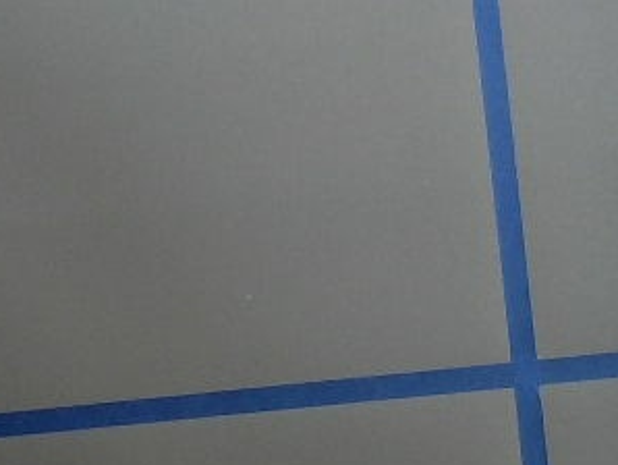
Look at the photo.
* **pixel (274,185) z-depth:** 38.8 cm
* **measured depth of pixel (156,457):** 38.4 cm
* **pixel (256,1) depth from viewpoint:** 39.6 cm
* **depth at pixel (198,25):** 39.8 cm
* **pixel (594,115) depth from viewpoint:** 37.6 cm
